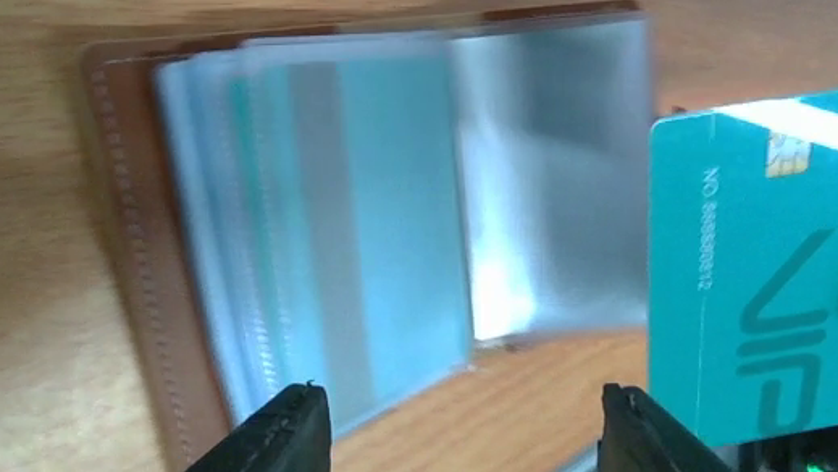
Which side of the wallet needs a block so the teal credit card at (782,193) can't slide sideways into it, left or right, from the camera's view?
Right.
If I poke the right side of the teal credit card at (782,193), as seen in the image, does it move closer to the wallet?
Yes.
If this photo were mirrored side-to-side, on which side of centre would the brown card holder at (126,128) be: right or left?
Right.
